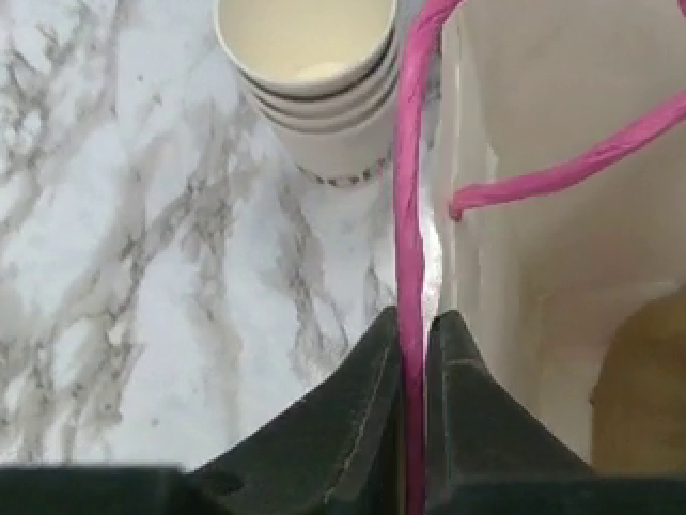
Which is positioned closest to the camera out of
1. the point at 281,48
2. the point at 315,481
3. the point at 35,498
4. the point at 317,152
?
the point at 35,498

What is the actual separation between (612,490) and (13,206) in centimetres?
57.1

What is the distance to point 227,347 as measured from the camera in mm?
517

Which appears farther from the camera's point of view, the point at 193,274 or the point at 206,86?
the point at 206,86

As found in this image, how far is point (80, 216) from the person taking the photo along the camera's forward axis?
553mm

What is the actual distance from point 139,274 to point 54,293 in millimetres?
52

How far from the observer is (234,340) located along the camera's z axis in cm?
51.8

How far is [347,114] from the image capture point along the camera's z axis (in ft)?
1.376

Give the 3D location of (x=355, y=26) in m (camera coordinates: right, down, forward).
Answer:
(0.007, -0.110, 0.398)

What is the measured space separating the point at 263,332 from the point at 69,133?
0.190 m

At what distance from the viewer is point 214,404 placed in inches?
19.98

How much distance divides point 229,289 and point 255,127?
0.110 m

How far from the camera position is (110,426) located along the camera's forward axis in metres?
0.510

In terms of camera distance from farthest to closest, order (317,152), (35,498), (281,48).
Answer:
1. (317,152)
2. (281,48)
3. (35,498)

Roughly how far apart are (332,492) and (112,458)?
0.461 m

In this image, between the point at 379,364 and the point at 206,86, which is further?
the point at 206,86

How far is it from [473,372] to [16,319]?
477mm

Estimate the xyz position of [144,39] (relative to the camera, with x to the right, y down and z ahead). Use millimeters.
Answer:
(-134, -150, 589)

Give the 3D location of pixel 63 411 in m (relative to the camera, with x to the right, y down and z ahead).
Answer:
(-0.161, 0.089, 0.516)

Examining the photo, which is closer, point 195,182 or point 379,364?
point 379,364

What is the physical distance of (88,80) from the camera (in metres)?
0.583

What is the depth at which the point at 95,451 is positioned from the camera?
0.506 metres

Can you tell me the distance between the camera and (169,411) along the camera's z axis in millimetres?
509
